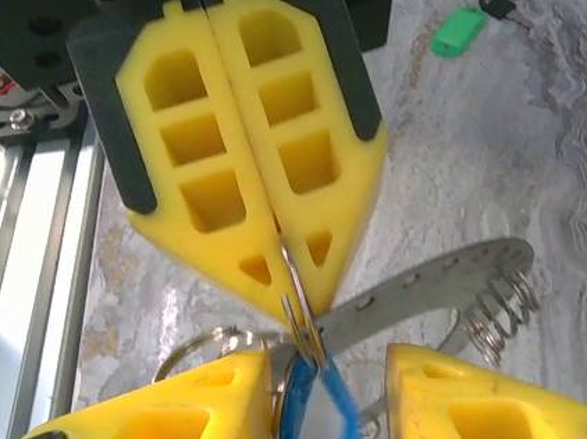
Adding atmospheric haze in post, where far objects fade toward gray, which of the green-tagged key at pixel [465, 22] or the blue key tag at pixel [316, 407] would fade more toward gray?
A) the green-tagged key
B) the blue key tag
A
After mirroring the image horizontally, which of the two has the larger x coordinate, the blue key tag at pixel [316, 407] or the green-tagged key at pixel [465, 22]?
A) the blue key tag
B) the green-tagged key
A
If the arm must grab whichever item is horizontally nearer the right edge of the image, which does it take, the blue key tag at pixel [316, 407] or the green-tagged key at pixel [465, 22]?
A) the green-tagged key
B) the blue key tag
A
